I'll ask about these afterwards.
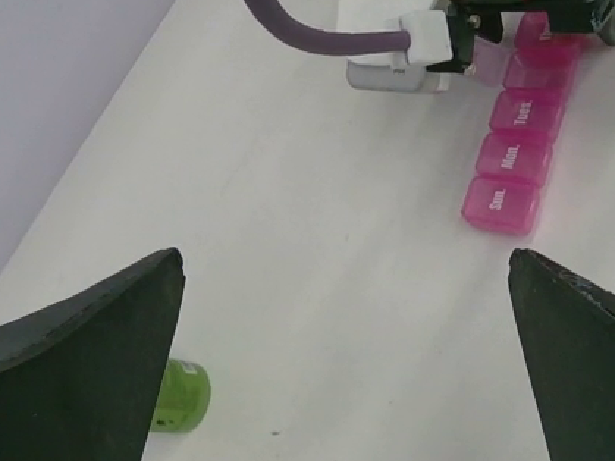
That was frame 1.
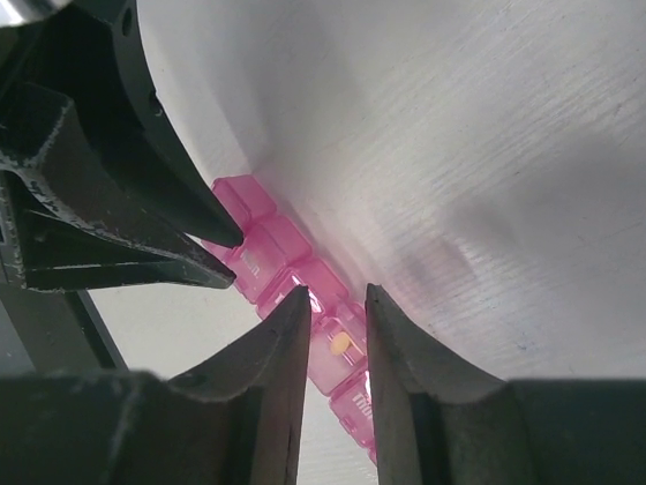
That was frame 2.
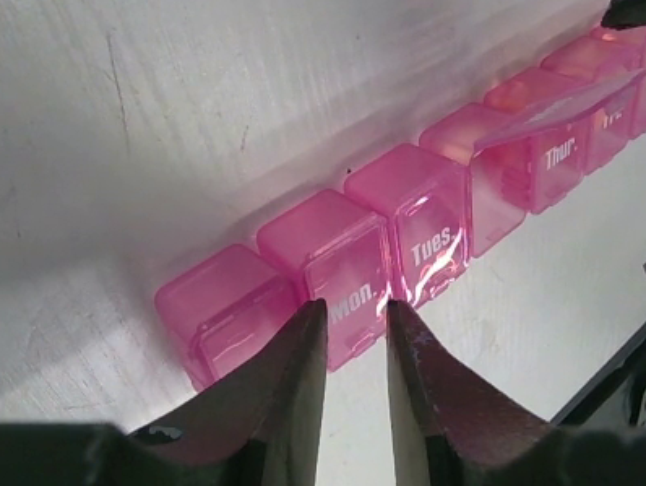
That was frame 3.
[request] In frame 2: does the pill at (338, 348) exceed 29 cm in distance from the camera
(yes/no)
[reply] no
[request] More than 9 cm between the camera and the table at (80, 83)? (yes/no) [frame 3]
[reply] yes
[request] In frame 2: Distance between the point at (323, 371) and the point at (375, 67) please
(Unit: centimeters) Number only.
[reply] 14.0
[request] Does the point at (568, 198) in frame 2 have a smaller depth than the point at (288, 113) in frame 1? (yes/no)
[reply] yes
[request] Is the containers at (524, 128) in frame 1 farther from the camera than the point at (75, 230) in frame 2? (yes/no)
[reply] yes
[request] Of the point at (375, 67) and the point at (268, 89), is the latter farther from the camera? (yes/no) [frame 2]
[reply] yes
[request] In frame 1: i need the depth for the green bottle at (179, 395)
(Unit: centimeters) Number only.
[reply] 40.2
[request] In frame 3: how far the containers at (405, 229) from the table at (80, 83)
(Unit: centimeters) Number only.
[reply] 8.3
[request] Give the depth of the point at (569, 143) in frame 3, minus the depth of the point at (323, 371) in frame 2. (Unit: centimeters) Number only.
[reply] -3.3
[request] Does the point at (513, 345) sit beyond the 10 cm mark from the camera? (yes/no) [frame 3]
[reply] yes
